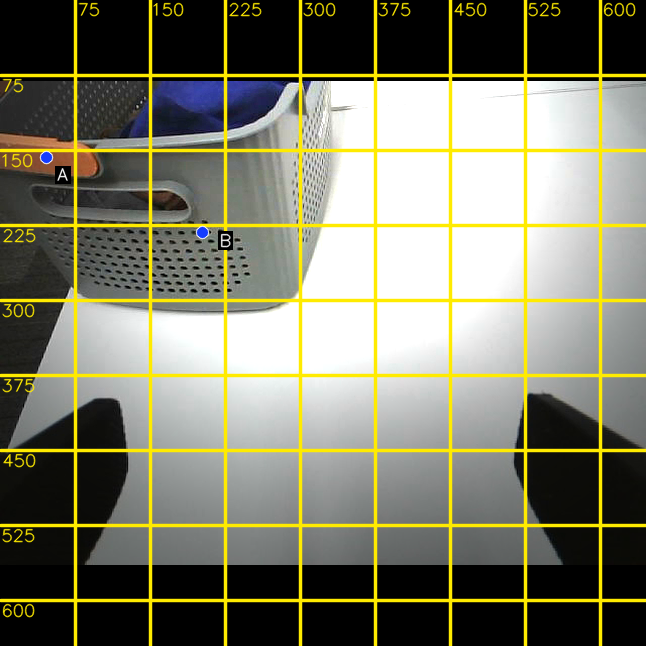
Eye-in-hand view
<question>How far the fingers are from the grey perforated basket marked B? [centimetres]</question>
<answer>28.6</answer>
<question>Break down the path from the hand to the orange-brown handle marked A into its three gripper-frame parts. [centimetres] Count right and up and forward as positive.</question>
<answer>(-17.5, +4.4, +23.9)</answer>
